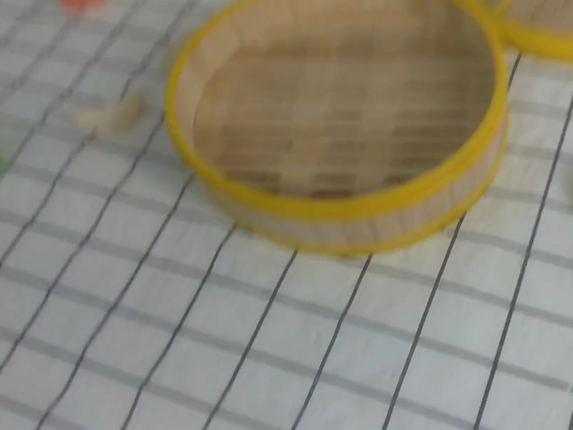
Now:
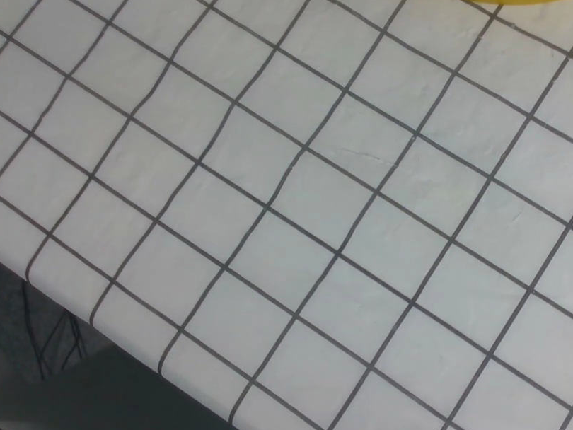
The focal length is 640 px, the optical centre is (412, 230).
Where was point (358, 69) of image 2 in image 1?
[255, 331]
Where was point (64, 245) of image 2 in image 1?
out of view
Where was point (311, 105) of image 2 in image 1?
[216, 371]
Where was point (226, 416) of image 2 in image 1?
out of view
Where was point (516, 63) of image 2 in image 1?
[394, 297]
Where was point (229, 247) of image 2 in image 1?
out of view
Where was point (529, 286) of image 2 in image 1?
out of view
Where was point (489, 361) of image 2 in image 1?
out of view
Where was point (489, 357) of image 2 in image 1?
out of view
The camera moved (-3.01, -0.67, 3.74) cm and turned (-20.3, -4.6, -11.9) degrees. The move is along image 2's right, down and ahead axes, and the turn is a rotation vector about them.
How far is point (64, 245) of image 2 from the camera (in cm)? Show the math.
Match in image 1: out of view, so can't triangulate
Estimated depth ≈ 35.9 cm
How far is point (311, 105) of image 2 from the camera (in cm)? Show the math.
Match in image 1: (216, 371)
Lens distortion: small
Without the rotation = (216, 371) rotated by (20.3, 4.6, 11.9) degrees = (271, 105)
Parallax in x = 271 − 311 = -40 px
Pixels from centre = 271 − 412 = -141 px
Depth = (focal length × move right − pixels from centre × move ahead) / parallax = (640 × (-3.01) − (-141) × 3.74) / (-40) = (-1926.4 − (-527.34)) / (-40) = -1399.06 / (-40) = 35.0 cm
